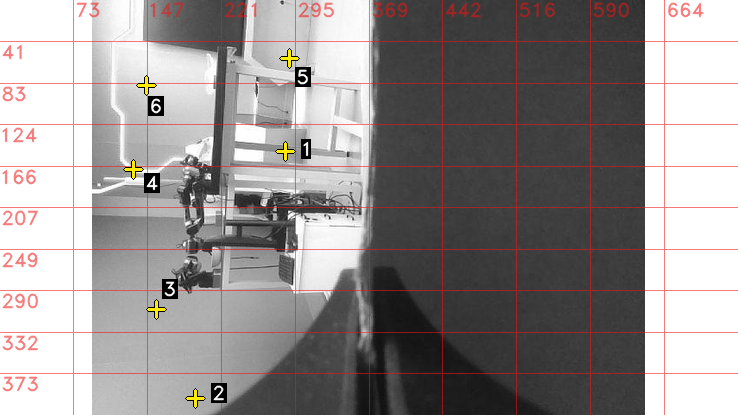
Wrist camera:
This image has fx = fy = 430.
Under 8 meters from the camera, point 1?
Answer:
yes
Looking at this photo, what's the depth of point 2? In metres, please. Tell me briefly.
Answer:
Somewhere near 2.74 meters.
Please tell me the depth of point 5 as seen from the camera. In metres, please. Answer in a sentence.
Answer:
I'd say 4.44 meters.
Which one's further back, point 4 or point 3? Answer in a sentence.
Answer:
Point 4 is further away.
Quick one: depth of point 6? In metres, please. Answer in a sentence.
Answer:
It's roughly 4.13 meters from the lens.
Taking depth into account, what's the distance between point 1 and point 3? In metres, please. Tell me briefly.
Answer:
1.57 meters
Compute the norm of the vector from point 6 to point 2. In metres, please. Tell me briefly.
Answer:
About 2.88 meters.
